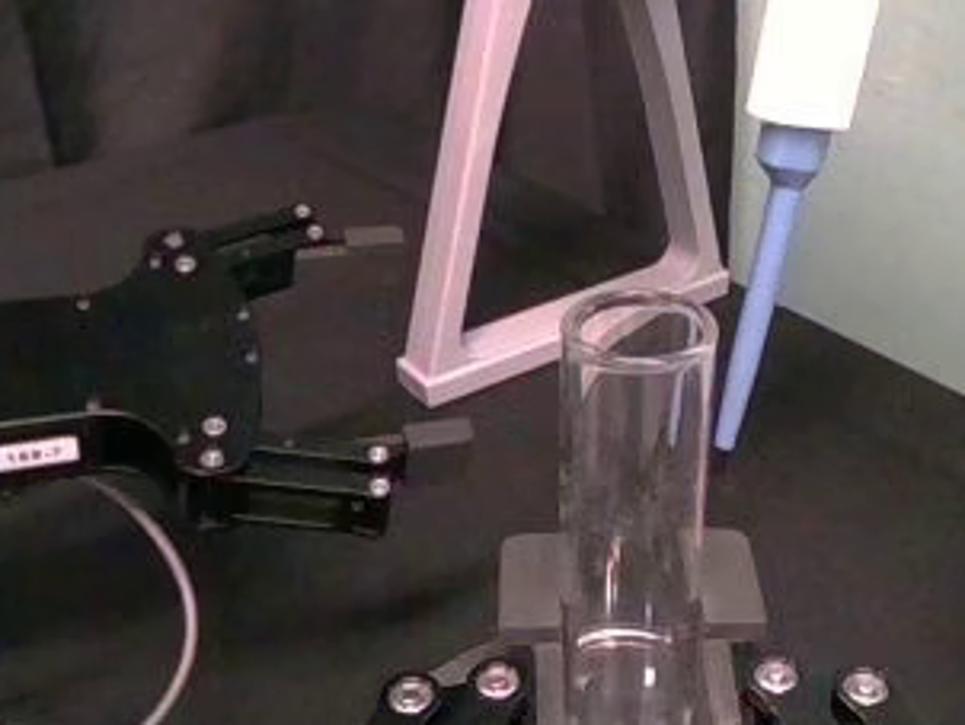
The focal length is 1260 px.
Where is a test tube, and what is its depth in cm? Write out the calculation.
Location: (627, 419)
Endpoints: (566, 558), (697, 559)
Size in pixels = √((697 − 566)² + (559 − 558)²) = 131 px
Real size ≈ 1.5 cm
Distance = focal length × real size / size in pixels = 1260 × 1.5 / 131 = 14.4 cm
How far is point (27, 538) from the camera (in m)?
0.431
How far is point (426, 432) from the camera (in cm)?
33.2
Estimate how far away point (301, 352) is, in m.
0.548
